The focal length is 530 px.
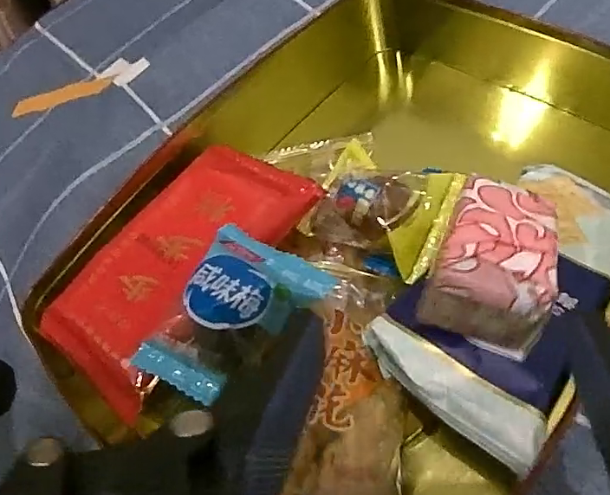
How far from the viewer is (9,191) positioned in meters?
0.290

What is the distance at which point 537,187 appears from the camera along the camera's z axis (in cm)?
19.0

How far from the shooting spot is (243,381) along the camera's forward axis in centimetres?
9.2

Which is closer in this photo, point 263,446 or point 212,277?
point 263,446

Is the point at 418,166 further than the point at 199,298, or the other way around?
the point at 418,166

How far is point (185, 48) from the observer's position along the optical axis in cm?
31.8

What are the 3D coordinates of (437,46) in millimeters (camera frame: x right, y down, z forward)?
(67, -106, 259)

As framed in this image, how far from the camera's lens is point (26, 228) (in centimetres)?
26.7

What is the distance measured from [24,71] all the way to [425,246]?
0.387 meters

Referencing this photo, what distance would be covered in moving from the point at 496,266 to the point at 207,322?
0.080 m

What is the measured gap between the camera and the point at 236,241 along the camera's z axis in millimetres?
171

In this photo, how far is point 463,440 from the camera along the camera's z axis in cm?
17.0

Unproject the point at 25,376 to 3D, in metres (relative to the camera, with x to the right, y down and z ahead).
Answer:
(-0.137, 0.064, 0.226)

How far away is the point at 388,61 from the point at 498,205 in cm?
15.7

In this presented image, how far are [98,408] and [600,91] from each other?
0.242 metres

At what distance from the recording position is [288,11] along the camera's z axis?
1.075 feet

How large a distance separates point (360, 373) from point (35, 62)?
1.306ft

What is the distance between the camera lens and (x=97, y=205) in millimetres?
261

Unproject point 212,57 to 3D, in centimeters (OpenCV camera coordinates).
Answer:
(-6.1, -11.4, 31.3)

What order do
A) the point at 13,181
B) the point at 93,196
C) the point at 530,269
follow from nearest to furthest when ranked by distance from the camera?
the point at 530,269
the point at 93,196
the point at 13,181

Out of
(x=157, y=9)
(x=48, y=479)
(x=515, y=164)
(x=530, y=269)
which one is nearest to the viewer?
(x=48, y=479)

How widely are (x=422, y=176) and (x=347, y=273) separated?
0.141 feet

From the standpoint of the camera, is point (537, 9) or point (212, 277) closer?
point (212, 277)
